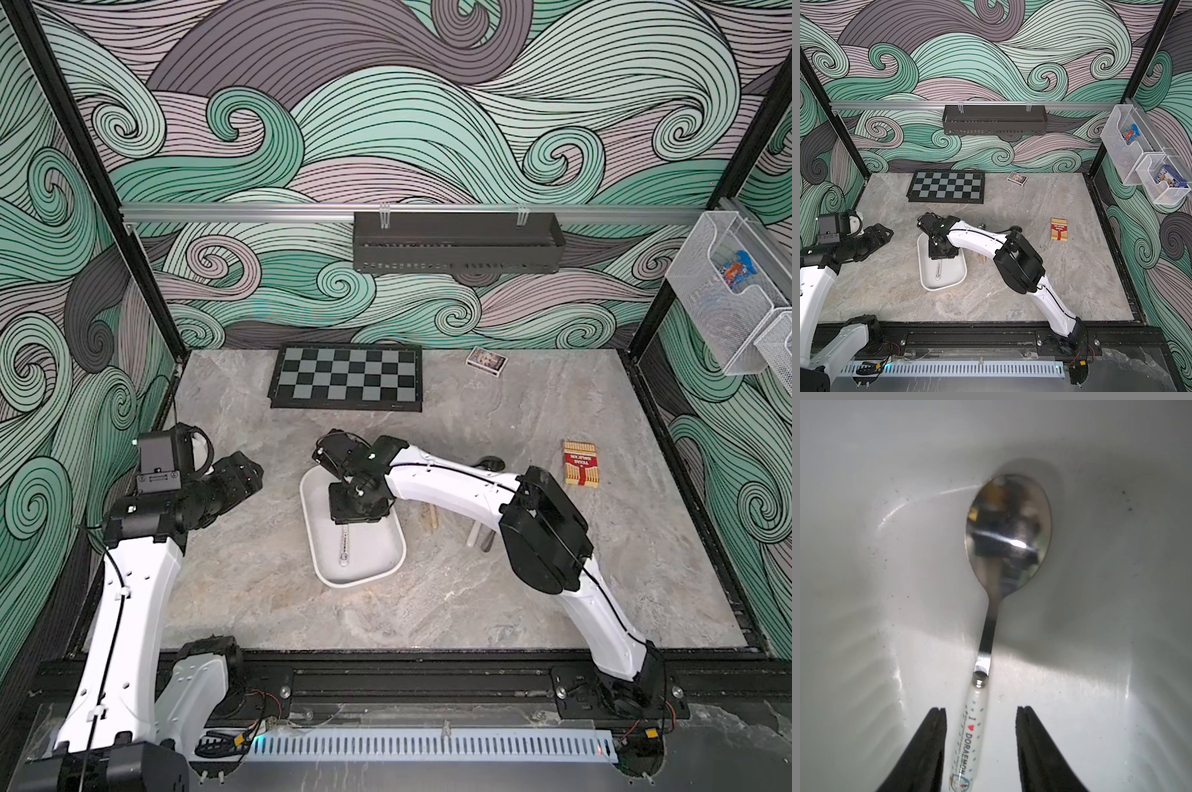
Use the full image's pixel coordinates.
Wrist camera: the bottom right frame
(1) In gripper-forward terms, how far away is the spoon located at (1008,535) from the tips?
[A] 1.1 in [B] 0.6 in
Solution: A
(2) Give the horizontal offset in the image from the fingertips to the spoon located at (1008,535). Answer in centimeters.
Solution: Right: 1.2 cm.
